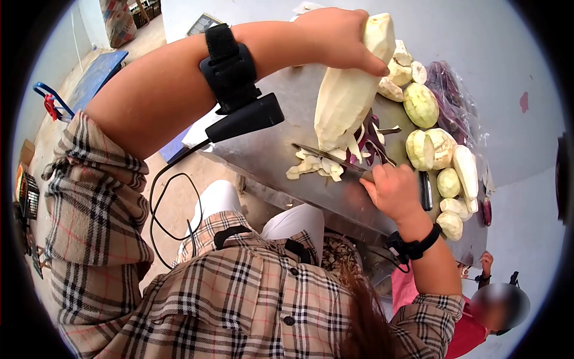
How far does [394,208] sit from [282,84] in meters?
0.305

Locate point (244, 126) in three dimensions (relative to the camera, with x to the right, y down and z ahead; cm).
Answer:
(-4.0, -4.6, 15.2)

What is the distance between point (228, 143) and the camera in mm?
265

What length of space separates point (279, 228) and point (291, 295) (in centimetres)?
41.2

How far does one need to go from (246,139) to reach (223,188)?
36.1 centimetres

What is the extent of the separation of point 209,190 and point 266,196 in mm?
322

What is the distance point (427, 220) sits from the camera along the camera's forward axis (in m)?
0.248

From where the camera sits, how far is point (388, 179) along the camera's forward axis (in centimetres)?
26.7

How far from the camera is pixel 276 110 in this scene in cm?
15.5

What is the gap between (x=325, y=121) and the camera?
242mm

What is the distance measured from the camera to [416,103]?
39.1 centimetres

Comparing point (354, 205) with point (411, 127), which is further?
point (411, 127)

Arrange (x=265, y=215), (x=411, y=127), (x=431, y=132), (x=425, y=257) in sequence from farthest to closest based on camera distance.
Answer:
(x=265, y=215) > (x=411, y=127) > (x=431, y=132) > (x=425, y=257)

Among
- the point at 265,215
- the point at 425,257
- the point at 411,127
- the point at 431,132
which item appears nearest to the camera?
the point at 425,257

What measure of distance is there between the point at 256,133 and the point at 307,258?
254 mm

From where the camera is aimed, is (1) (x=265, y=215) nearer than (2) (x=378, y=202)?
No

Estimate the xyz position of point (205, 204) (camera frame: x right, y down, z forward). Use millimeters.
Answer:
(-272, 80, 535)

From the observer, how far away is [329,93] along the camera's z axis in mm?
211

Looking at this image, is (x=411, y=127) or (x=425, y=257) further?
(x=411, y=127)

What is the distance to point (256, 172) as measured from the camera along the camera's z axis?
0.273m

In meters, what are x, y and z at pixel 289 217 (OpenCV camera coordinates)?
(-0.003, 0.132, 0.624)

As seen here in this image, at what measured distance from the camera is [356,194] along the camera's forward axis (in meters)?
0.320

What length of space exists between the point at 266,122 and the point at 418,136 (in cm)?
38.0
